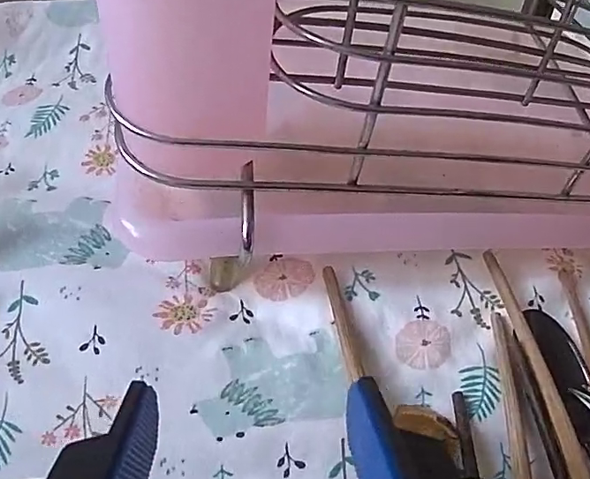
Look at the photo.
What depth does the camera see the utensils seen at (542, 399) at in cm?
17.9
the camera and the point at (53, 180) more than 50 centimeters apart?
No.
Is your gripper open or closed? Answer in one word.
Open
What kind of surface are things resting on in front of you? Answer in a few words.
A white cloth with animals and flowers
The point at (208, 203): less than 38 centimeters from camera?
Yes.
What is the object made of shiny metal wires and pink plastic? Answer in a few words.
A dish rack
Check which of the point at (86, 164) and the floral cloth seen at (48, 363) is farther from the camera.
point at (86, 164)
